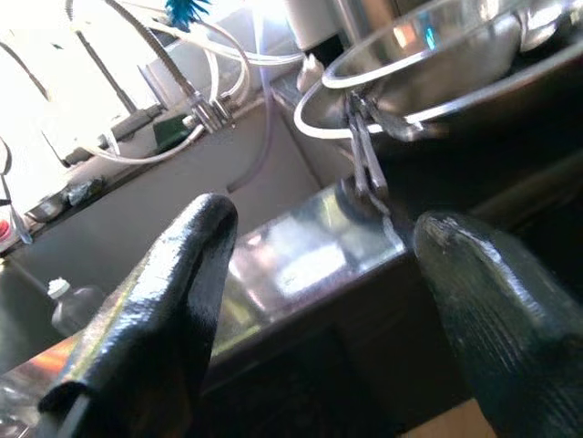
How much farther than the point at x=504, y=404 is the point at x=73, y=42 from the camera? Use centimetres. Leave out the unit. Answer: 47.1
What is the direct line distance between the point at x=457, y=326 and the point at x=548, y=285? Use centimetres. Leave out the unit. Answer: 2.3
Nearer to camera: the point at x=457, y=326, or the point at x=100, y=107? Answer: point at x=457, y=326
